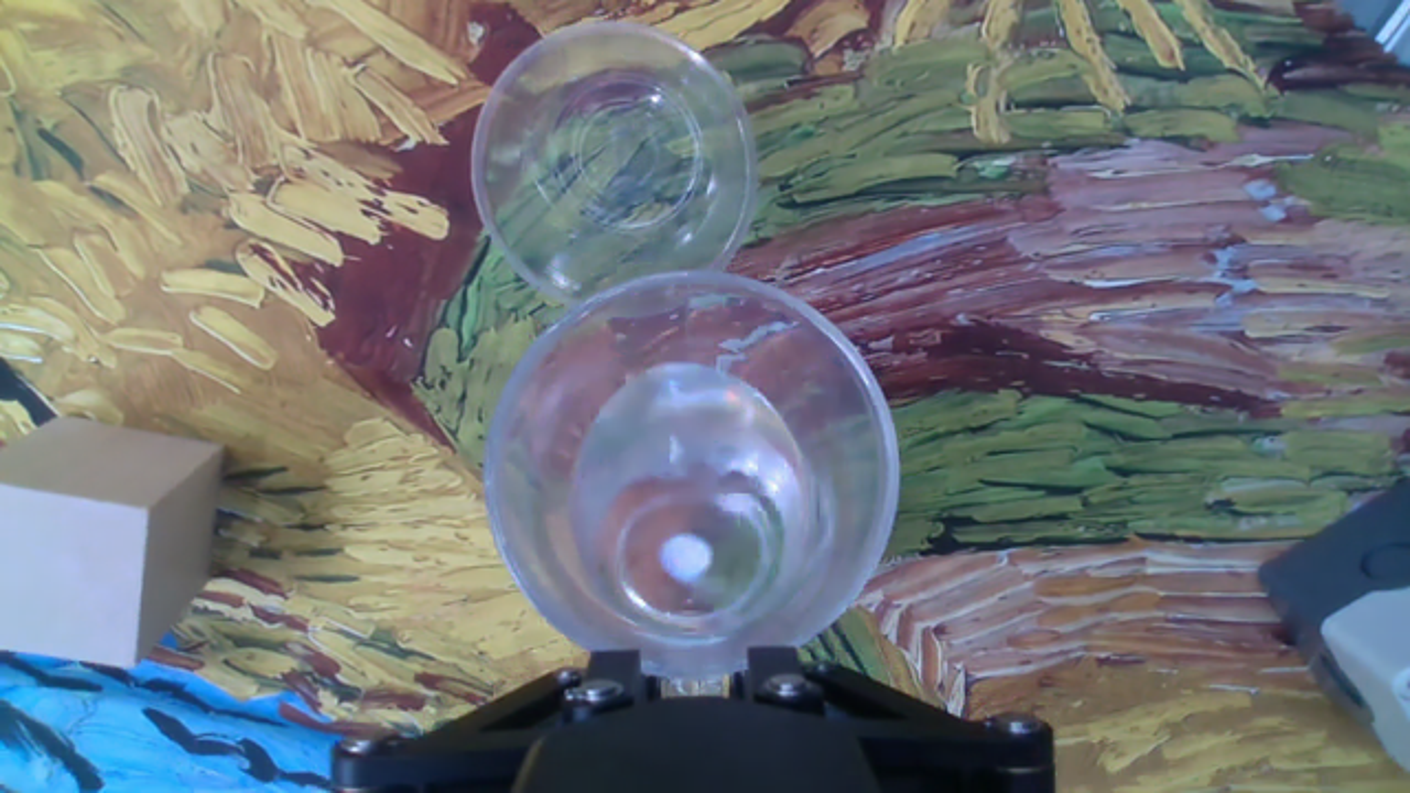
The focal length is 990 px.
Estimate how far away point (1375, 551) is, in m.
0.38
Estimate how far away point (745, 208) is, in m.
0.35
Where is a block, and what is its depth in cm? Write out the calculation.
Pixel: (111, 487)
Opposite edges: (86, 660), (115, 428)
Apparent size = √((115 - 86)² + (660 - 428)²) = 234 px
Real size ≈ 8.1 cm
Distance = focal length · real size / apparent size = 990 · 8.1 / 234 = 34.3 cm
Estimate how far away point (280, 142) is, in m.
0.34
